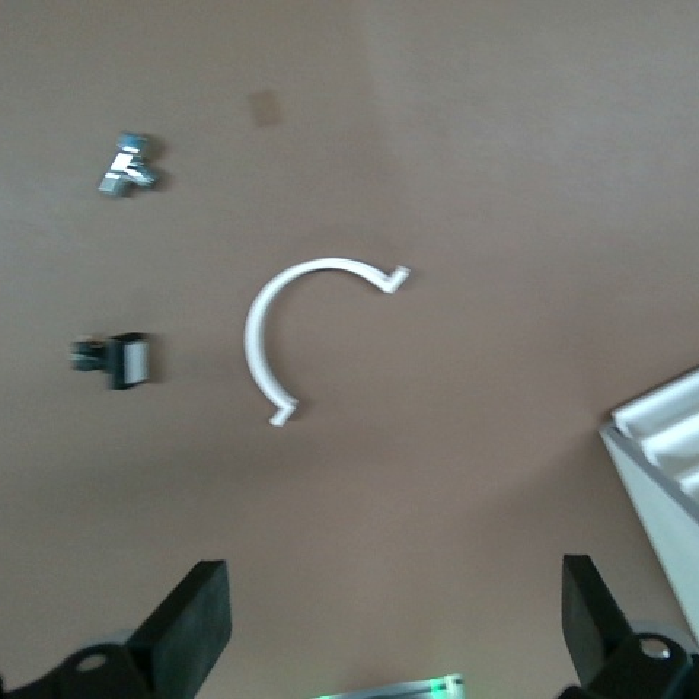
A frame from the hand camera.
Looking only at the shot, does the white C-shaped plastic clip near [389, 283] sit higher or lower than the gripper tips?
In the shot, the white C-shaped plastic clip near [389, 283] appears higher than the gripper tips.
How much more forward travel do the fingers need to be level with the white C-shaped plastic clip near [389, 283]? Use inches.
About 15.1 inches, forward only.
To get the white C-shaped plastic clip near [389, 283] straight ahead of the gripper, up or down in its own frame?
Move up.
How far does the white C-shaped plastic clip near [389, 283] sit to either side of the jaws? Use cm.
Estimate: 3.3 centimetres to the left.
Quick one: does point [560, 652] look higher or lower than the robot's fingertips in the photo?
Point [560, 652] is lower in the photo.
